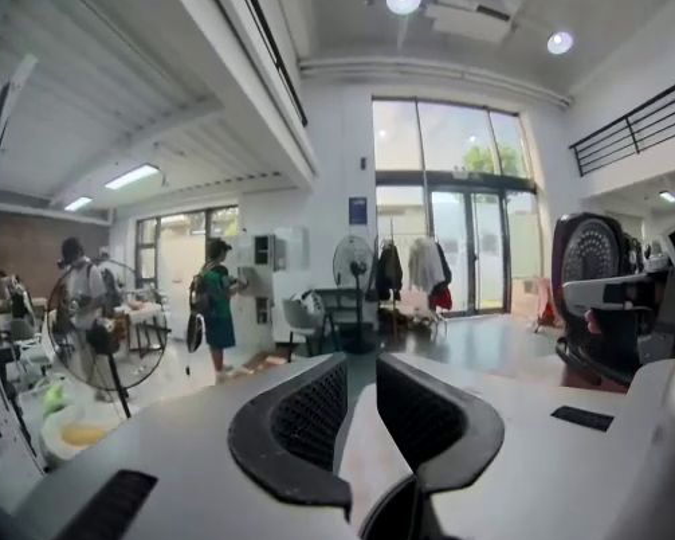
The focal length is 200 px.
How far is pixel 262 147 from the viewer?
1959 millimetres

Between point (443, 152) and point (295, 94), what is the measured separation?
9.169ft

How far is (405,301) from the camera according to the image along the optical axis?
3.223m

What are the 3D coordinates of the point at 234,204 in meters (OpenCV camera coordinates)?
(-2.008, -1.220, 3.646)

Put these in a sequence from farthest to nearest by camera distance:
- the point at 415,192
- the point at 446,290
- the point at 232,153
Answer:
the point at 415,192, the point at 446,290, the point at 232,153

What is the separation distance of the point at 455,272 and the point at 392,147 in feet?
8.427

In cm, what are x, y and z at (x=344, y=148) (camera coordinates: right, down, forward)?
(7.9, -209.3, 317.1)

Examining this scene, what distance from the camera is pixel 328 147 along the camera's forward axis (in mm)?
3190

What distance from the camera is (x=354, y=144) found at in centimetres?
315.7

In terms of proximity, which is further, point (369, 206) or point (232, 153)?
point (369, 206)

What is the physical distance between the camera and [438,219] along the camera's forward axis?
3263 mm

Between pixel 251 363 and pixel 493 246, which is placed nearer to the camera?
pixel 251 363

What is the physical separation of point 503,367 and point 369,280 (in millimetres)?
2135

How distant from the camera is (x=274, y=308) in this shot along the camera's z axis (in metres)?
2.896

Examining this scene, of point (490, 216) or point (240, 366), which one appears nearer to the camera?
point (240, 366)

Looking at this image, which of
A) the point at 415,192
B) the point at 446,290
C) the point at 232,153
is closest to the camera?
the point at 232,153

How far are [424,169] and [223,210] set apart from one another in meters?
3.937

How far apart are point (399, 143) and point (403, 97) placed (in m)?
1.150

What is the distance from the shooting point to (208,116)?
140.0 centimetres

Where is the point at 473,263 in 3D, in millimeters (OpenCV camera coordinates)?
(2435, -83, 3205)

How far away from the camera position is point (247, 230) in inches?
123.12

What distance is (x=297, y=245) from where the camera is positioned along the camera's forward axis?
297.2cm

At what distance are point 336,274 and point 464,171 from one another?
305.7cm
